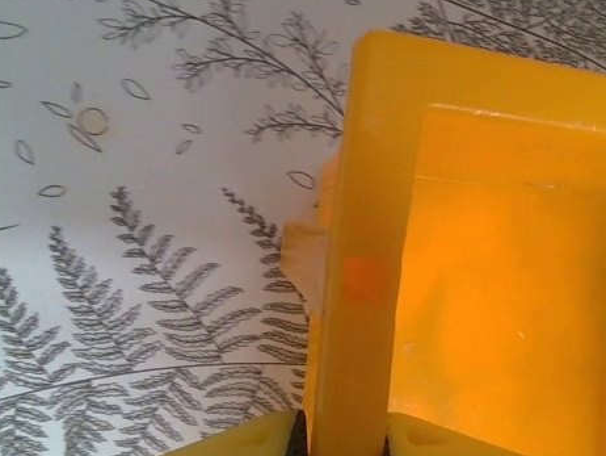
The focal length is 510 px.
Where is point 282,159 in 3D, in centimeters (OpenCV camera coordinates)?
(-0.6, -2.0, 14.9)

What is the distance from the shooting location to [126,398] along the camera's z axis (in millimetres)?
144

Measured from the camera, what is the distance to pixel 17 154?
0.14 metres

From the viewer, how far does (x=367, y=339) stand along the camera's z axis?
0.242ft

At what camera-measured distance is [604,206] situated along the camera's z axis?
0.16 m

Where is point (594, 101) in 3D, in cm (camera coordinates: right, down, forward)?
(4.4, -1.9, 7.5)

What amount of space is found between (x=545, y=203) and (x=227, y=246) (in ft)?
0.32

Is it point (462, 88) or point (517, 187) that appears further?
point (517, 187)

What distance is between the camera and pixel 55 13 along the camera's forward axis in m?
0.14

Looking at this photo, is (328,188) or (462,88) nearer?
(462,88)

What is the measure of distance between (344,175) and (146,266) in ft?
0.29

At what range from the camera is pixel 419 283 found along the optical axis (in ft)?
0.50

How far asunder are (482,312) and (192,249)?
0.09m

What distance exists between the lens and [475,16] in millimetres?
156

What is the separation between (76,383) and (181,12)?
0.11 metres

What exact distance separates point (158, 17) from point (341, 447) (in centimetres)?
12.2

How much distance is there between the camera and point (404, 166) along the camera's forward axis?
73mm

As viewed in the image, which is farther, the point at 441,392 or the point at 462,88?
the point at 441,392

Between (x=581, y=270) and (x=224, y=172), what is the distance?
0.380 feet

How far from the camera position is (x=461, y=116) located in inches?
2.93

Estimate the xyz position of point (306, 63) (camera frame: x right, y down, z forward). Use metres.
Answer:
(0.001, -0.047, 0.149)
